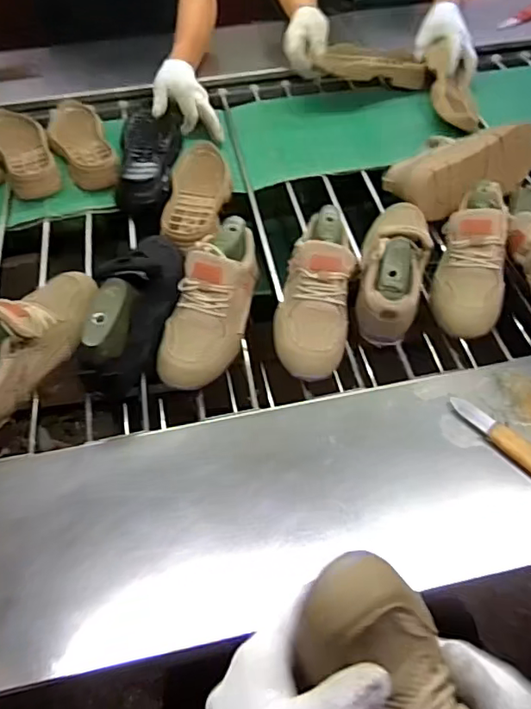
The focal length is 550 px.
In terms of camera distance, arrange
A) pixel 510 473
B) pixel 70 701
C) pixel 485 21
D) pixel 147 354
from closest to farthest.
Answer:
1. pixel 510 473
2. pixel 147 354
3. pixel 70 701
4. pixel 485 21

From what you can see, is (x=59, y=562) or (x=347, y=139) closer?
(x=59, y=562)

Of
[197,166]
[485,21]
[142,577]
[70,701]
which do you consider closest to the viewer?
[142,577]

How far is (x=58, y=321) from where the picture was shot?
2.326 feet

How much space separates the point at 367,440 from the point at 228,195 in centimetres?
50.7

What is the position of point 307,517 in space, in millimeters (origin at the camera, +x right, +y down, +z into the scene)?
(44, 171, 574)

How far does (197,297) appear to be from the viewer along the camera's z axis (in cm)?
70.9

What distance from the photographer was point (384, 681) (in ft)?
1.051

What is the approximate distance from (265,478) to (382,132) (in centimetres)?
73.4

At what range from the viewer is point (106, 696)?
3.469 ft

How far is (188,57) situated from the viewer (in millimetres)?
1114

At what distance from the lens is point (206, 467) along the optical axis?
0.598 m

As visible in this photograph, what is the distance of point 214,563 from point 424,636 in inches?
9.84

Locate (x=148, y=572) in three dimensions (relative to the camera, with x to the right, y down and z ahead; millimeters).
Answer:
(-117, 217, 547)

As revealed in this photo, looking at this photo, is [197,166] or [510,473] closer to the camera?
[510,473]

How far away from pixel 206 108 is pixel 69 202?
0.317 metres

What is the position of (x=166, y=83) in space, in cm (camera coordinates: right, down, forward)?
(-18.5, -50.7, 102.6)

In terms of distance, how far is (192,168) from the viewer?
94.9 centimetres

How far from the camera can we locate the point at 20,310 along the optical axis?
0.668 metres

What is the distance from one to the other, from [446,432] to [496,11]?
1146 millimetres

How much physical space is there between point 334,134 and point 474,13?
559 millimetres

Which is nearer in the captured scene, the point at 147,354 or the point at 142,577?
the point at 142,577

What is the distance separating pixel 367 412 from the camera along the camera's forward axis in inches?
25.39
